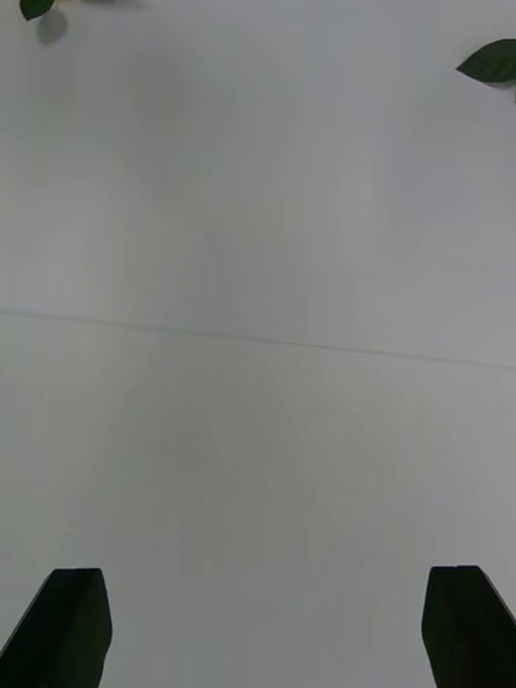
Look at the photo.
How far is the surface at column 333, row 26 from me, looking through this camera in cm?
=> The range from the camera to the surface at column 333, row 26 is 47.7 cm.
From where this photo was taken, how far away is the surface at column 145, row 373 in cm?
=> The picture puts the surface at column 145, row 373 at a depth of 35.6 cm.
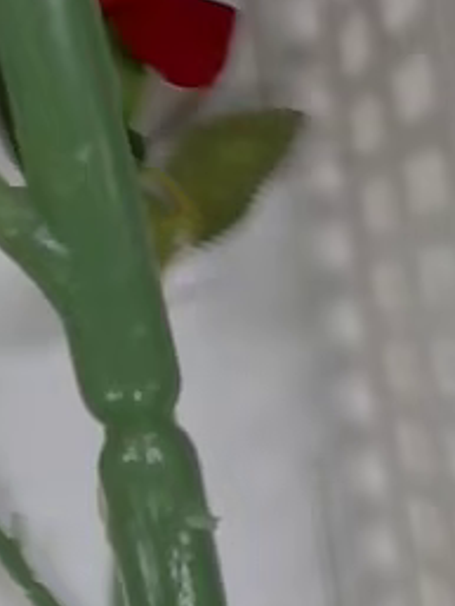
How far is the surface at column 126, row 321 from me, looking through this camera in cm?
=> The range from the camera to the surface at column 126, row 321 is 6.8 cm.
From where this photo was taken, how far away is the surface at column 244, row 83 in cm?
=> The picture puts the surface at column 244, row 83 at a depth of 31.1 cm.
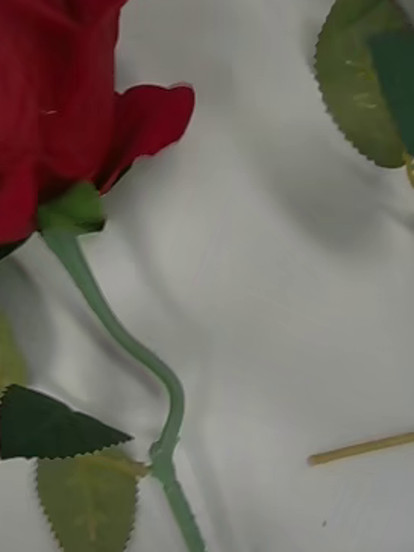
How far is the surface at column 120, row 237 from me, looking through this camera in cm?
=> The range from the camera to the surface at column 120, row 237 is 18.0 cm.
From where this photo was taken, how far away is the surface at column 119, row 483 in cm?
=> The picture puts the surface at column 119, row 483 at a depth of 19.6 cm.
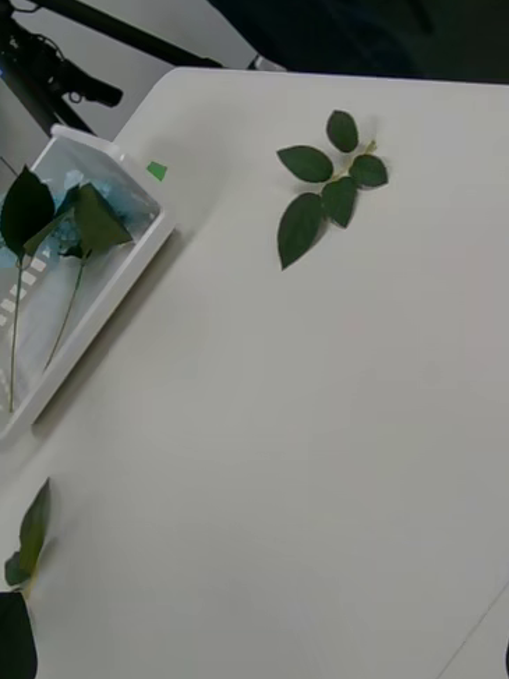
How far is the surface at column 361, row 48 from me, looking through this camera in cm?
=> The range from the camera to the surface at column 361, row 48 is 105.7 cm.
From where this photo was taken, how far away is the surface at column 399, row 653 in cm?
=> The picture puts the surface at column 399, row 653 at a depth of 29.8 cm.
